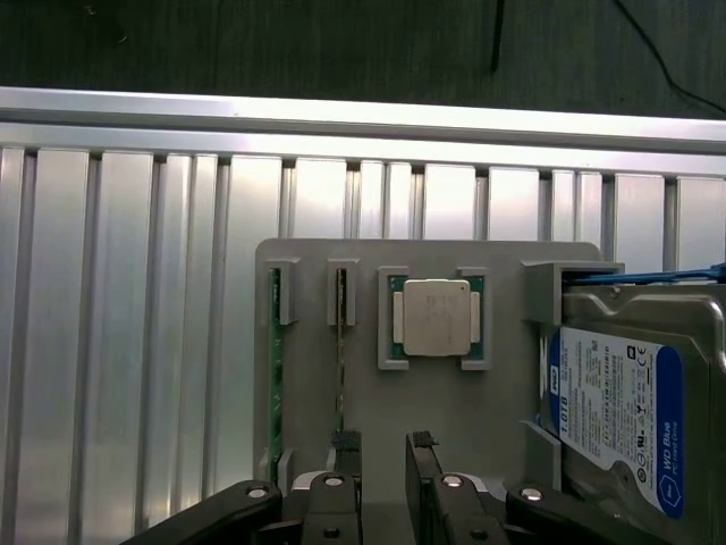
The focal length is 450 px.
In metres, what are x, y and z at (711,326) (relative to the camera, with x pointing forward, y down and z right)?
(0.136, 0.015, 0.108)

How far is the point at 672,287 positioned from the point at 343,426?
0.180 metres

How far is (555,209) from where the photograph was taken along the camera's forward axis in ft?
0.908

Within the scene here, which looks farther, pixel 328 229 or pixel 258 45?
pixel 258 45

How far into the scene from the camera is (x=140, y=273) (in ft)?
0.888

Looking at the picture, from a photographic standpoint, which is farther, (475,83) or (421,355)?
(475,83)

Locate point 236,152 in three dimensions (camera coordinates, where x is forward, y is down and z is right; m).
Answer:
(0.274, -0.077, -0.077)

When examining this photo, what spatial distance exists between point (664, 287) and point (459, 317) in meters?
0.109

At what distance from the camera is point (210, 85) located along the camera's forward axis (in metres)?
1.123

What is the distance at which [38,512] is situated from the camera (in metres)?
0.265

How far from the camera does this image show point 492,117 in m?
0.278

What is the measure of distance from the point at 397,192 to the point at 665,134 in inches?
6.83

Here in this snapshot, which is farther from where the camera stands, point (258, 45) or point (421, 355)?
point (258, 45)

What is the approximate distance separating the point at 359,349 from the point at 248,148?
140 mm

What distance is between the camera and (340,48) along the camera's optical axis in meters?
1.138

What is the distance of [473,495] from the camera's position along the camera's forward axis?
99mm

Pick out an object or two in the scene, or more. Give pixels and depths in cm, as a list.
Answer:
- CPU chip (431, 319): 25.2 cm
- blue-labelled hard drive (619, 420): 18.1 cm
- ram (339, 362): 25.8 cm
- grey holder tray (328, 274): 24.6 cm

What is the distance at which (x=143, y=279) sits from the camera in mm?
271
